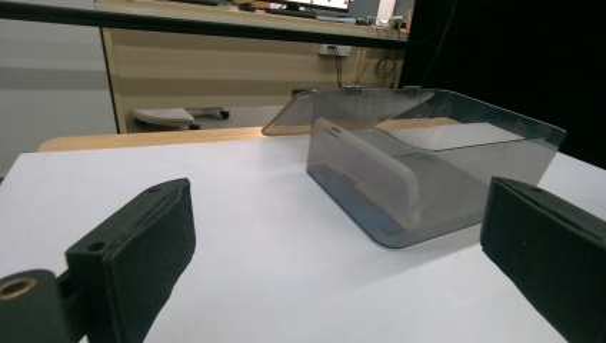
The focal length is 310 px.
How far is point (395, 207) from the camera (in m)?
0.255
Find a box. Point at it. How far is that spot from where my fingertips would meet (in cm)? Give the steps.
Where the fingertips would meet: at (329, 192), depth ≈ 11.4 cm
Box: at (438, 133), depth ≈ 46.5 cm
Ahead = object depth - fingertip depth = 46.5 - 11.4 = 35.1 cm
Right of the fingertips ≈ 19.2 cm
Down from the fingertips ≈ -6.5 cm
Total distance = √(ahead² + right² + down²) = √(35.1² + 19.2² + (-6.5)²) = 40.5 cm
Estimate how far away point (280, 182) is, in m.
0.352
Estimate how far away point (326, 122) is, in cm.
32.1
